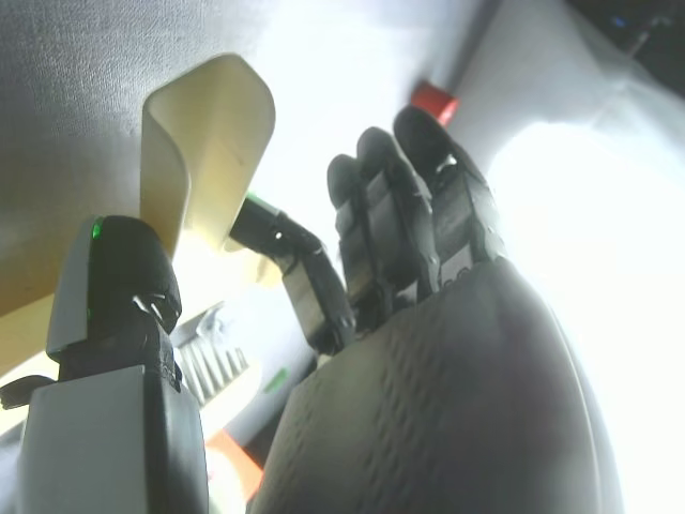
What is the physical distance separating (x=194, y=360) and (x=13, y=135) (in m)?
0.21

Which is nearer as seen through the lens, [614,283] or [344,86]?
[344,86]

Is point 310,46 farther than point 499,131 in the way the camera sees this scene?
No

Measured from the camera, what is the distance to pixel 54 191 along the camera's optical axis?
0.381 feet

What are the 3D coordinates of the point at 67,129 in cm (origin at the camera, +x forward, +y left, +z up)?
(10.7, 9.3, 4.5)

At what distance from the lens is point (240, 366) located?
12.66 inches

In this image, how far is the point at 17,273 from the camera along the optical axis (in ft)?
0.41

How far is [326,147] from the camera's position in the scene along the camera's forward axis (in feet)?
0.80

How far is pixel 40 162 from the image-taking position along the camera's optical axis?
10.7cm

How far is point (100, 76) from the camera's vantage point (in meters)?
0.10

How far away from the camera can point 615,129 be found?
28.7 cm

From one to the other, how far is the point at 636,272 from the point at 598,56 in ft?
0.66

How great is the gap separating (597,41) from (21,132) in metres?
0.37

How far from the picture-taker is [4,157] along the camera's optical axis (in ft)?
0.32

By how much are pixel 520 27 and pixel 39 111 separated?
1.146ft

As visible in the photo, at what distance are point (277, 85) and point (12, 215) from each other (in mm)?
117

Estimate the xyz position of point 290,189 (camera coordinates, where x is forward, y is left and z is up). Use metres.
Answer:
(0.243, 0.052, 0.058)

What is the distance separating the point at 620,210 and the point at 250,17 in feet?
1.10

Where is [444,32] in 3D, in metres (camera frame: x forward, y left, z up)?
(0.266, -0.059, 0.183)

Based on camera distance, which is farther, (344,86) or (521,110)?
(521,110)

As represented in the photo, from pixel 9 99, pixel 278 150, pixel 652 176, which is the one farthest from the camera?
pixel 652 176

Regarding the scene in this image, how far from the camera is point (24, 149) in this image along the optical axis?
101 millimetres

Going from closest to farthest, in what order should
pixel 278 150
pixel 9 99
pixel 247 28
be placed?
pixel 9 99
pixel 247 28
pixel 278 150
